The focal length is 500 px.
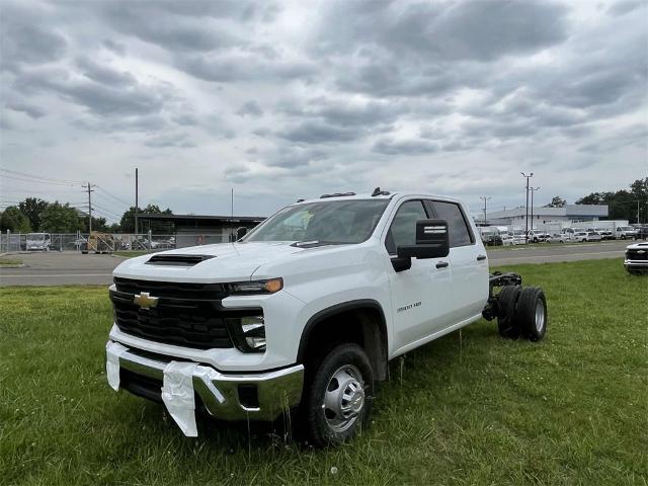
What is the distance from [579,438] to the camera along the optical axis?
3.54 meters

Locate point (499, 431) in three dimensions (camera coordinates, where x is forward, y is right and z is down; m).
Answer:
(3.65, 1.29, 1.38)

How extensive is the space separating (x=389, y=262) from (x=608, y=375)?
9.31 ft

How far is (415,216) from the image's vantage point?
15.5 feet

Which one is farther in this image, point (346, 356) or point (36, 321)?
point (36, 321)

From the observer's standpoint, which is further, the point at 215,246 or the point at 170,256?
the point at 215,246

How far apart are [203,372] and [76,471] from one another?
1.11 metres

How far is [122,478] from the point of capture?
10.1ft

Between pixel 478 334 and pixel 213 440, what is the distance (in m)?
4.41

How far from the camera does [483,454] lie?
3.35 meters

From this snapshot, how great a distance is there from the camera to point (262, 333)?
9.59ft

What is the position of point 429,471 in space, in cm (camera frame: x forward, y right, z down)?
(315, 67, 144)

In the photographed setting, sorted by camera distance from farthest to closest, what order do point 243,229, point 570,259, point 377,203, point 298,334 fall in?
point 570,259
point 243,229
point 377,203
point 298,334

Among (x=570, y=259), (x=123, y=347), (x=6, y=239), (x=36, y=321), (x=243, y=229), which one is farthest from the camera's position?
(x=6, y=239)

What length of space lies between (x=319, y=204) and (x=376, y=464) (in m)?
2.59

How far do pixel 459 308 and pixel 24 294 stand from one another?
10.1m

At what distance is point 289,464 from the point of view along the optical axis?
3152mm

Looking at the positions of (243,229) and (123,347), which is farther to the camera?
(243,229)

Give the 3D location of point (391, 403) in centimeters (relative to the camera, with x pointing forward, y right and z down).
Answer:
(419, 57, 135)

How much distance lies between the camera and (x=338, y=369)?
338 cm

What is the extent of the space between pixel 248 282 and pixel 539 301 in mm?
4809

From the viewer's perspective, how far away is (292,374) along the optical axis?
2.96 m

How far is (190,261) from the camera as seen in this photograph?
10.8 feet
